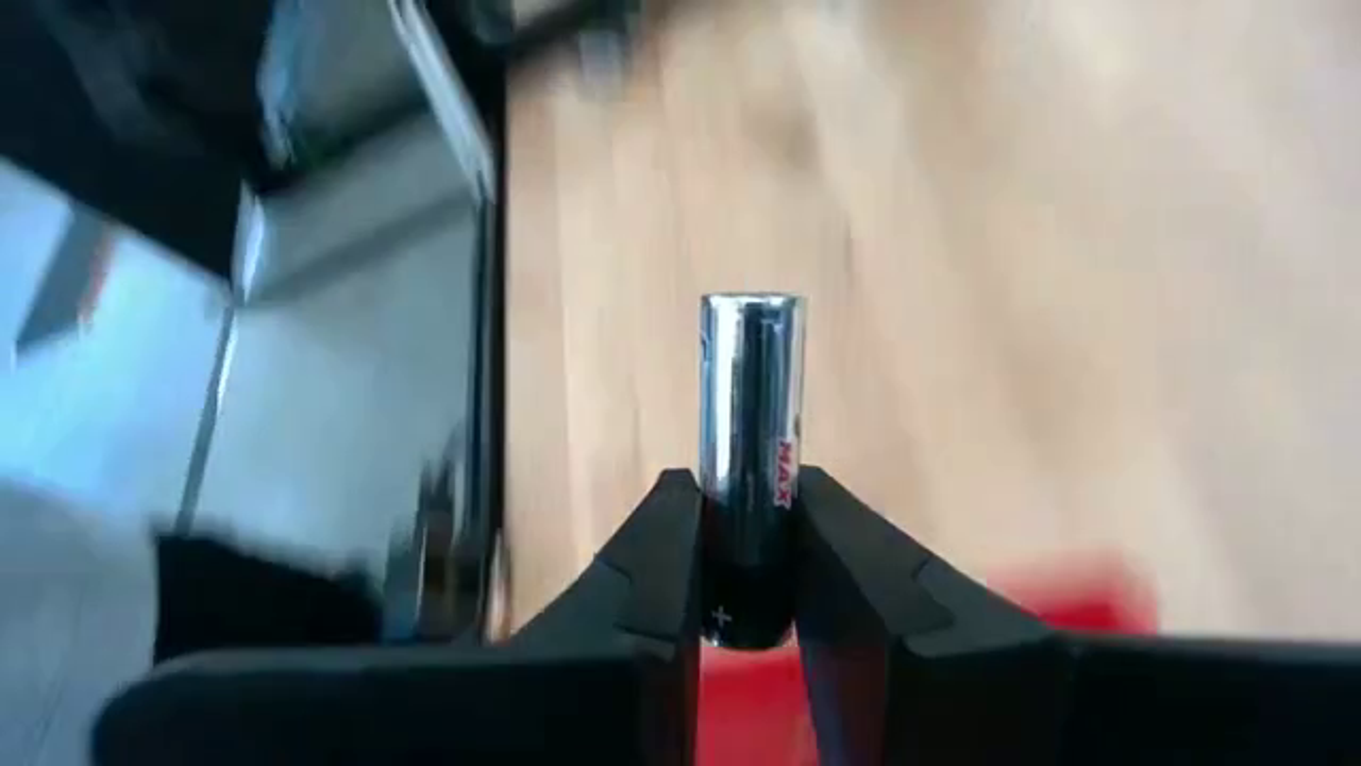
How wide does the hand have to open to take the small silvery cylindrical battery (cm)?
1.2 cm.

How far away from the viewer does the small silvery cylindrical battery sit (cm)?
8.7 cm.

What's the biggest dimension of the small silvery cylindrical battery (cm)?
4.6 cm.

